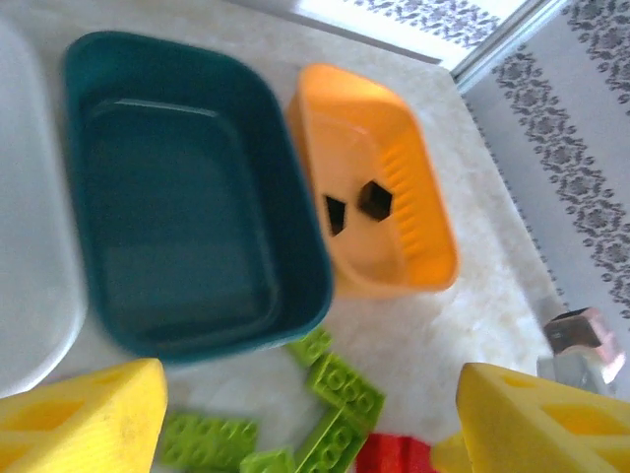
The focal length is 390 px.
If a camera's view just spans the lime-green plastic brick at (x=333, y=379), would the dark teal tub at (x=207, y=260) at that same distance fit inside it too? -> No.
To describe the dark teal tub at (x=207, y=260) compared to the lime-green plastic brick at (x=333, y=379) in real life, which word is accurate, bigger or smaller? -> Bigger.
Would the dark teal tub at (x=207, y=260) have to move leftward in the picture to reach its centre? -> No.
